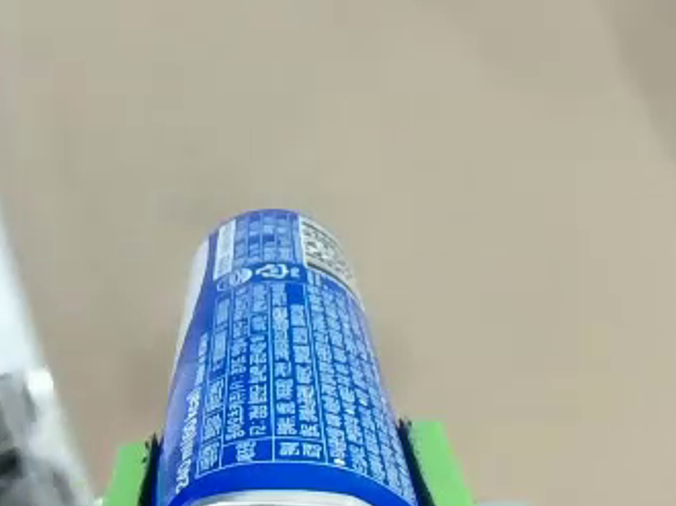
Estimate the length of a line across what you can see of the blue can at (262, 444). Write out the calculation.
True span ~ 4.5 cm
Edge pixels: (165, 431), (409, 465)
Span in the image = sqrt((409 - 165)**2 + (465 - 431)**2) = 246 px
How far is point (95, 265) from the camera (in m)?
0.436
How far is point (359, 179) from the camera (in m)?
0.441
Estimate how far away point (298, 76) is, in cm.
44.3
